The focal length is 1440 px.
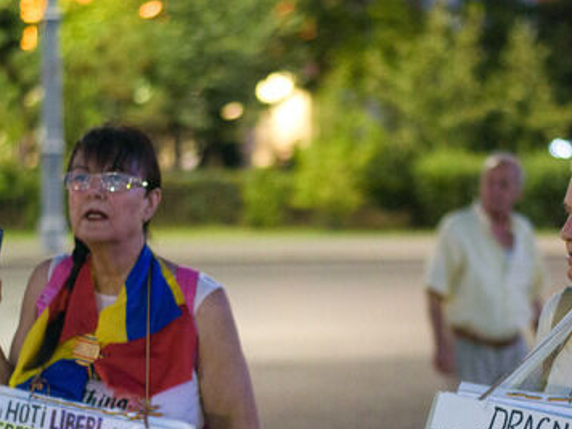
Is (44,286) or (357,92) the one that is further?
(357,92)

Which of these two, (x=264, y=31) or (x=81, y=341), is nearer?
(x=81, y=341)

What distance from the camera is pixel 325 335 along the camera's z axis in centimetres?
1481

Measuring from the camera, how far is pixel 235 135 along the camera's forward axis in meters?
44.6

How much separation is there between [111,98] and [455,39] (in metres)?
9.86

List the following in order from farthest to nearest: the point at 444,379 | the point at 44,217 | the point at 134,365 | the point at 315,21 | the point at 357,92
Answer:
the point at 315,21
the point at 357,92
the point at 44,217
the point at 444,379
the point at 134,365

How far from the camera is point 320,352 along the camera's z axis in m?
13.5

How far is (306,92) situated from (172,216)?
1563 centimetres

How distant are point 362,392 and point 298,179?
25.2m

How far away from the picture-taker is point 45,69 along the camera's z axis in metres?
24.9

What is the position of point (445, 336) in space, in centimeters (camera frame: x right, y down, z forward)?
(85, 65, 756)

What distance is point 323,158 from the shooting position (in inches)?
1416

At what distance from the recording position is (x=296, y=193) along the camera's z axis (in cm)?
3647

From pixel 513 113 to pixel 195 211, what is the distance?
946 cm

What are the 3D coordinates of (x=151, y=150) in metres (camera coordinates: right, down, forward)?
(-0.30, -0.14, 3.27)

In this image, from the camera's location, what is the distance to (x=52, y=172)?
81.0 feet

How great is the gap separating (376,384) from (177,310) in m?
8.51

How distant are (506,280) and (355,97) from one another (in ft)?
111

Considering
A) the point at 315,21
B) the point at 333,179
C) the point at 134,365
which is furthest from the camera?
the point at 315,21

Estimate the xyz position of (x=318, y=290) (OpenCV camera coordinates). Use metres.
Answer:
(0.46, 1.05, 19.86)

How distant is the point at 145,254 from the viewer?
3.30m

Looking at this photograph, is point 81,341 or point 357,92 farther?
point 357,92

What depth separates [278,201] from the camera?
36.7 metres
